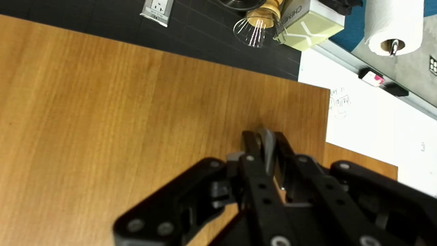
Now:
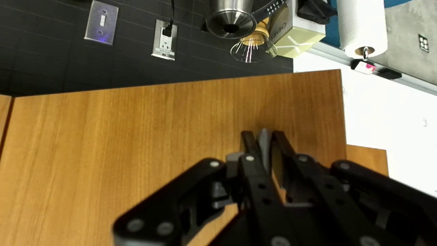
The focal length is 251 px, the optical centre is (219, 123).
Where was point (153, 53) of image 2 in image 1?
[142, 12]
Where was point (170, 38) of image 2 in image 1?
[165, 0]
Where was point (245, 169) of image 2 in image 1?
on the gripper
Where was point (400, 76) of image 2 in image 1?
[406, 94]
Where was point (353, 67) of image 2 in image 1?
[360, 76]
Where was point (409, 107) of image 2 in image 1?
[410, 128]
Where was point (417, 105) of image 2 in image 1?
[418, 127]
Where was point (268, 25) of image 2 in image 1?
[281, 6]
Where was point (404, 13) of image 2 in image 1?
hidden
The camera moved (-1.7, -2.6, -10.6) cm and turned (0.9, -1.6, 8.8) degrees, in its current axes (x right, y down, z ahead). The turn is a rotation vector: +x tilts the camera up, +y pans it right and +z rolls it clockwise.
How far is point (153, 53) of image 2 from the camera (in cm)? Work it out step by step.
Match in image 1: (142, 12)
Lens distortion: small
With the camera's turn undone = (142, 12) rotated by (-0.9, 1.6, -8.8) degrees = (135, 30)
Shift in y = 30 - 53 = -23 px
Pixels from centre = 30 - 123 = -93 px
Depth = (focal length * move down - pixels from centre * move ahead) / shift = (251 * (-2.6) - (-93) * (-10.6)) / (-23) = (-652.6 - 985.8) / (-23) = -1638.4 / (-23) = 71.2 cm
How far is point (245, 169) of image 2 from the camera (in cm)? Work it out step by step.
Match in image 1: it moves with the camera, so can't triangulate
Estimated depth: about 11.6 cm
